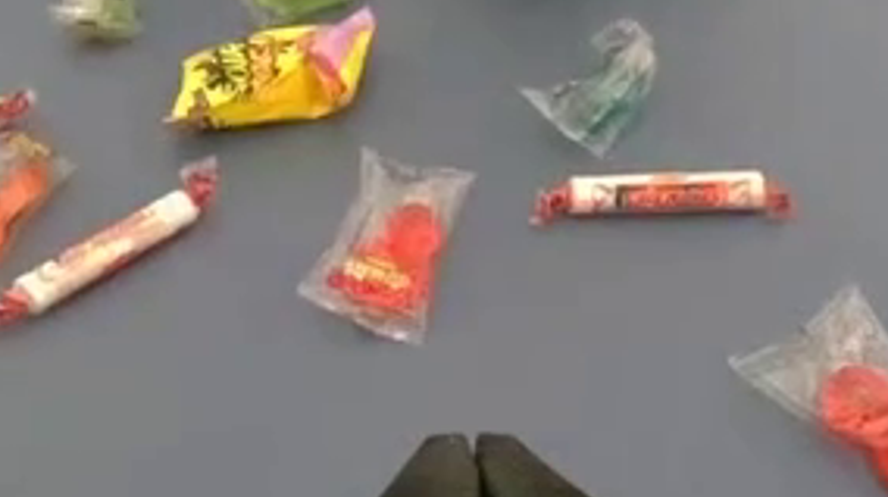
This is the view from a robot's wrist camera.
Question: length the yellow packet at column 276, row 76 please
A rough figure will do. Spell it out.
Answer: seven centimetres

Question: How far is the yellow packet at column 276, row 76 from where the picture was taken? A rough figure will do. Spell it out.
Answer: thirty-seven centimetres

